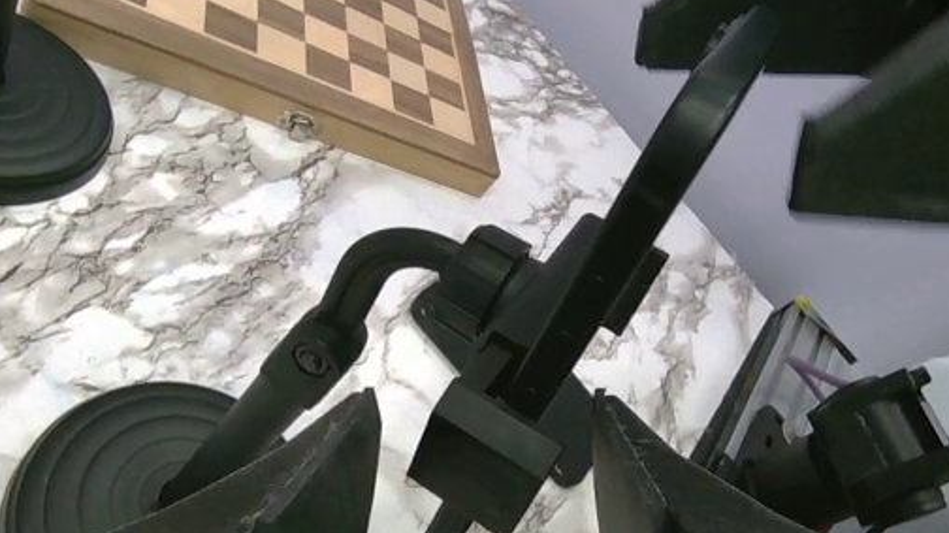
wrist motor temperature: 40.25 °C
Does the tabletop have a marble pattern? Yes, white with grey-brown veins.
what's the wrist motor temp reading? 40.25 °C
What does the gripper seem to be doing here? It seems to be reaching for or handling a black stand with a clamp-like head on a marbled table.
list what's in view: Checkered wooden board, black stand with clamp-like head, round black bases, gripper fingers, marbled table, wall, black jointed hardware at right
Measure the gap from the fingertips to the spot at pixel [693, 140]. (Unit: millimetres) No need to be exact. Return JSON. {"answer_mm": 66}
